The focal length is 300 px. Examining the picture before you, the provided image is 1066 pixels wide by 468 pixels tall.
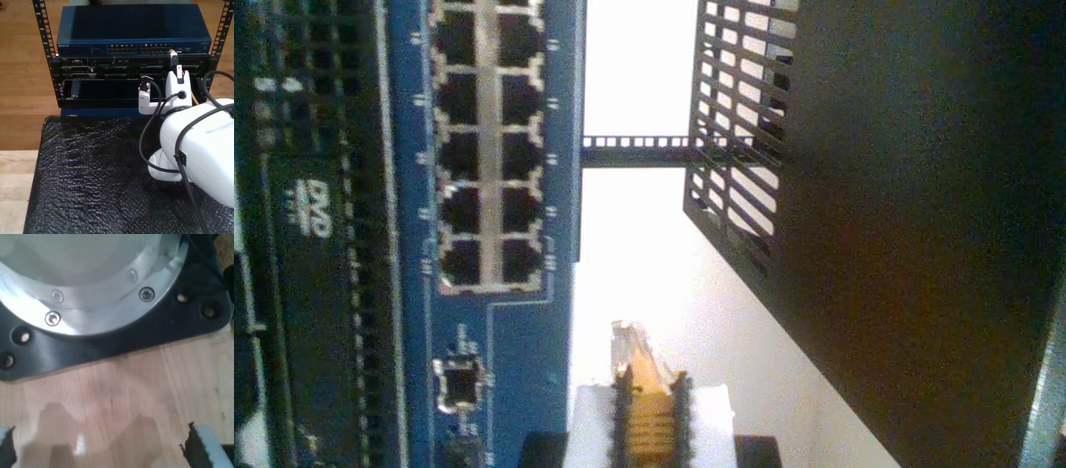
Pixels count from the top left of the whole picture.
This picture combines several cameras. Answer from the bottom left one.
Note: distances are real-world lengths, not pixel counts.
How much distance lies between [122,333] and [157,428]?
5.7 cm

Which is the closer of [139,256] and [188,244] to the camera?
[139,256]

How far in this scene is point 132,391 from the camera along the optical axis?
17.3 cm

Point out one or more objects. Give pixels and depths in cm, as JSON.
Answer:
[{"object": "black arm base plate", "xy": [97, 351], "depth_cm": 17.3}]

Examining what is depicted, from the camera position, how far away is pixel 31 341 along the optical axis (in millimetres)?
176

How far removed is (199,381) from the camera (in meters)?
0.171

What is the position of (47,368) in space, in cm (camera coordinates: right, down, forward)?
(-4.0, 1.0, 17.3)

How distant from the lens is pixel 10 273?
0.167 metres

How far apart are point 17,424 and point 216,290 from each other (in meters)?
0.138

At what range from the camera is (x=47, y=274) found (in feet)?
0.421

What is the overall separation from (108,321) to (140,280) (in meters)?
0.029

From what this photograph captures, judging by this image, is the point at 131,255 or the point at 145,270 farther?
the point at 145,270

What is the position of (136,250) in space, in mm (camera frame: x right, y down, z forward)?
(9, -46, 138)

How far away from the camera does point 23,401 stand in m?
0.176

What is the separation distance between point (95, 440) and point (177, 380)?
58mm

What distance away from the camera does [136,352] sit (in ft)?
0.576

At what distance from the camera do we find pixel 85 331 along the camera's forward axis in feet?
0.538
